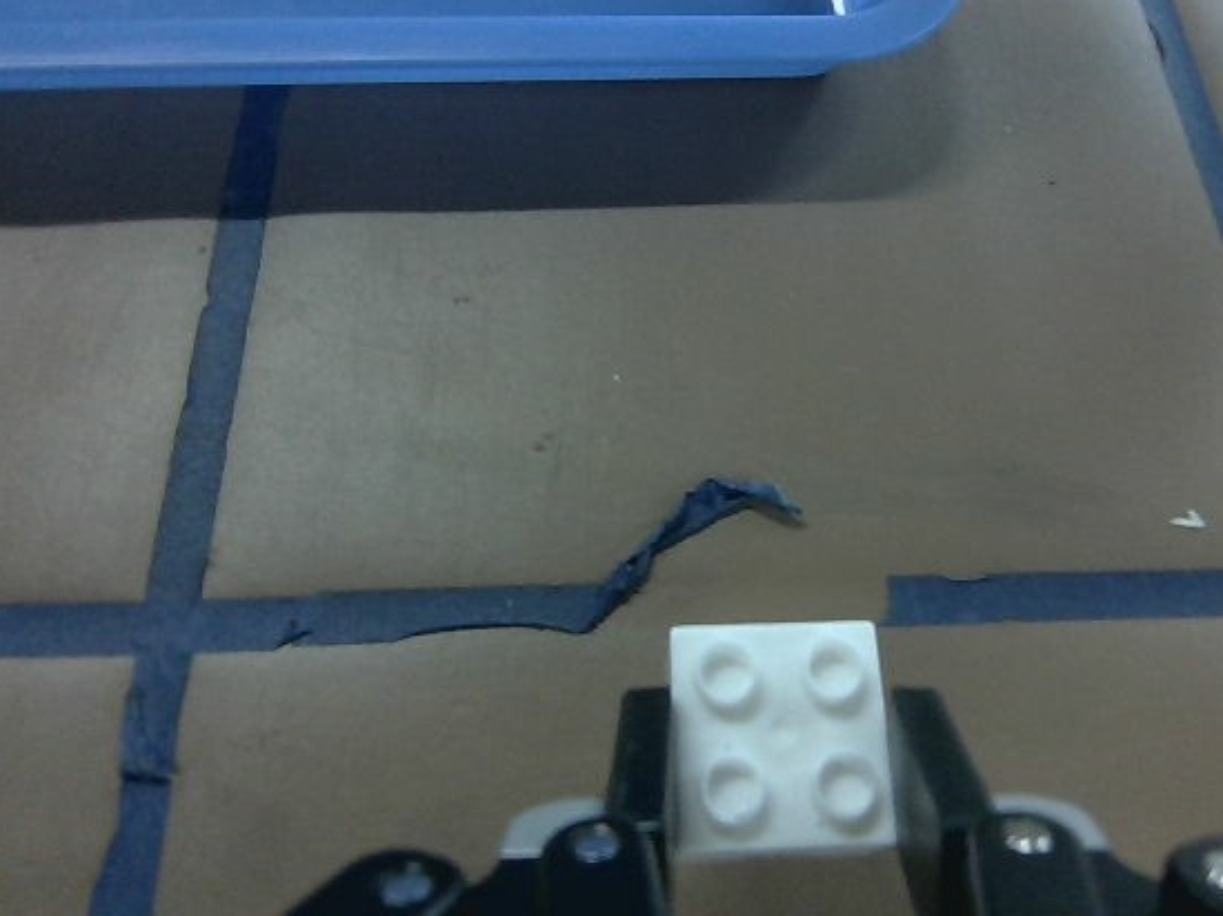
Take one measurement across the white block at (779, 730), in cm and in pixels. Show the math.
Actual size ≈ 3.2 cm
Endpoints: (776, 625), (784, 852)
Size in pixels = √((784 − 776)² + (852 − 625)²) = 227 px
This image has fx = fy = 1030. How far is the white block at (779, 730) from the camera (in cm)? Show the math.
Depth = focal length × actual size / size in pixels = 1030 × 3.2 / 227 = 14.5 cm
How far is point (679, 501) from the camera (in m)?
0.212
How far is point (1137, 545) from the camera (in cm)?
21.8
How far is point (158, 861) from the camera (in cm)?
17.3
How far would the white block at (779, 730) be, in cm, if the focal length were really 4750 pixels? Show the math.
Depth = focal length × actual size / size in pixels = 4750 × 3.2 / 227 = 67.0 cm
